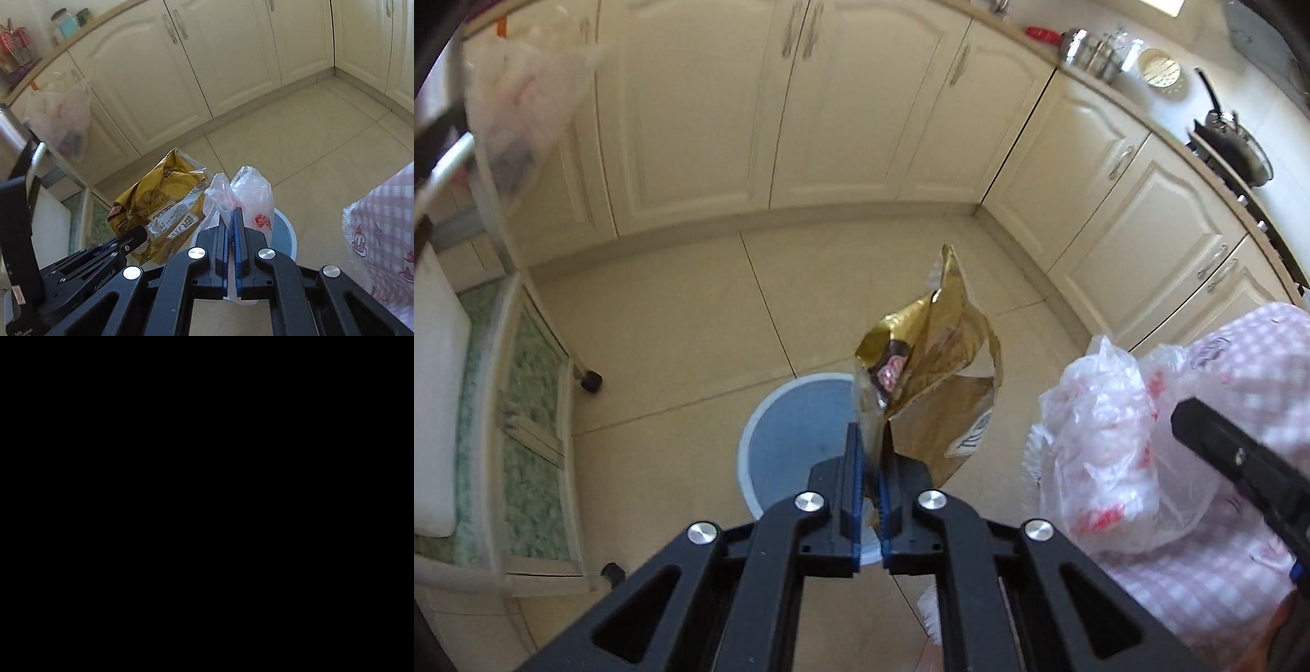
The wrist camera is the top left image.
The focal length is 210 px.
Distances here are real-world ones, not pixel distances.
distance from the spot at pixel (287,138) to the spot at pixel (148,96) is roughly 27 inches
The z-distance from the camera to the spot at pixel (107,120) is 35 inches.
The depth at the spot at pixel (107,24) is 23 inches.
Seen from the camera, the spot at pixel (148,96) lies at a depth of 34 inches.
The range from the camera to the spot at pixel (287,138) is 36 inches.
